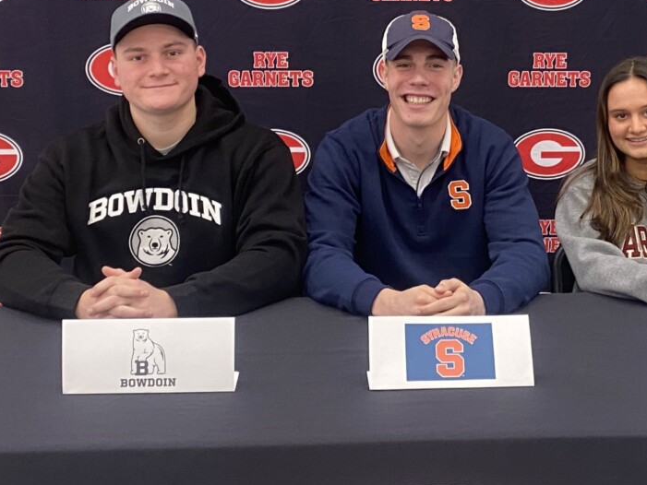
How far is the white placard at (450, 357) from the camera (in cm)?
118.0
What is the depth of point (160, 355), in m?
1.136
